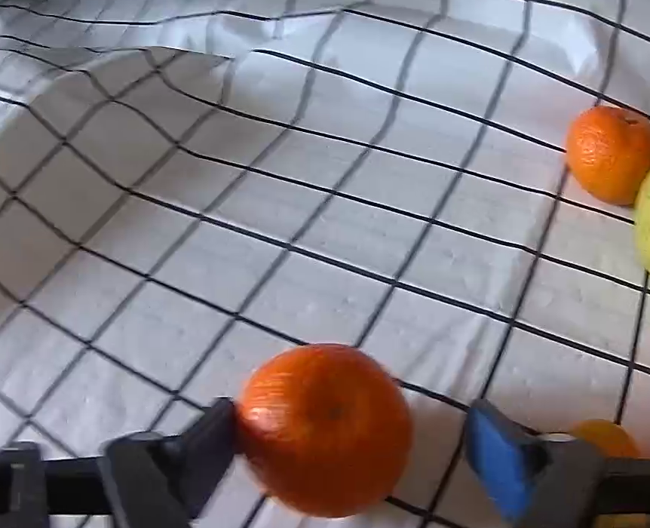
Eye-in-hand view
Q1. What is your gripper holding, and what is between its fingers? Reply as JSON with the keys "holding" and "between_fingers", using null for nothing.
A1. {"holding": null, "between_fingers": "orange citrus fruit"}

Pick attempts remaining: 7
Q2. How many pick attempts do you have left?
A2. I have 7 pick attempts left.

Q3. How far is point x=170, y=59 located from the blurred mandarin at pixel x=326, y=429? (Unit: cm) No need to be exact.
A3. Straight line: 26 cm.

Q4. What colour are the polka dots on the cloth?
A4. No polka dots; it has dark grid lines.

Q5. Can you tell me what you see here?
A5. Several orange citrus fruits and part of a yellowish item lie on a white cloth with a dark grid pattern, with the gripper's open fingers around the nearest fruit.

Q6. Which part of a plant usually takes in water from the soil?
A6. The roots.

